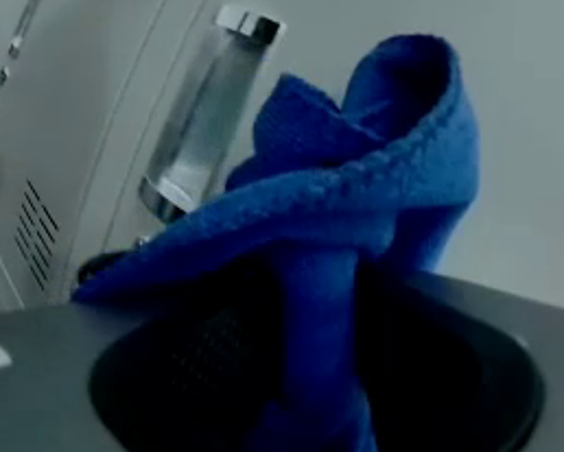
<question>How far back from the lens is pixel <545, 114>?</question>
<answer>About 8.1 cm</answer>
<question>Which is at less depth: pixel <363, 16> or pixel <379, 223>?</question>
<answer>Pixel <379, 223></answer>
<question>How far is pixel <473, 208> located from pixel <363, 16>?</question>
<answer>About 8.1 cm</answer>
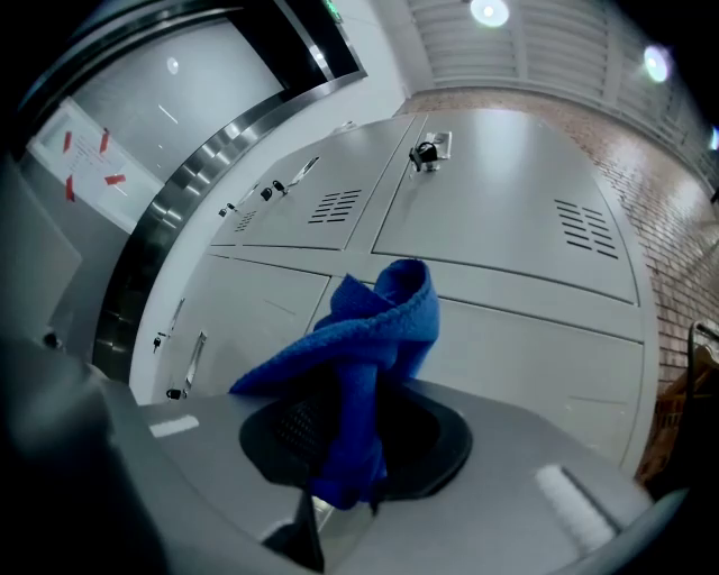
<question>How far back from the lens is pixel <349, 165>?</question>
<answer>About 26.8 cm</answer>
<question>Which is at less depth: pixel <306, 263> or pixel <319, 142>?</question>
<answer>Pixel <306, 263></answer>
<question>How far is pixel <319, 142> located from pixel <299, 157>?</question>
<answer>About 9.0 cm</answer>
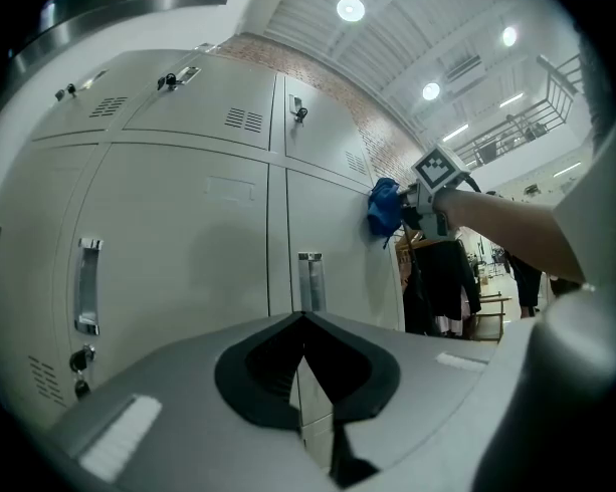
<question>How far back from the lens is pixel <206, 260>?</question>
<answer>About 15.1 cm</answer>
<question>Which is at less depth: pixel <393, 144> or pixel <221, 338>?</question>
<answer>Pixel <221, 338></answer>
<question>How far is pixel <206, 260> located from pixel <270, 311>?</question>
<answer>About 9.7 cm</answer>
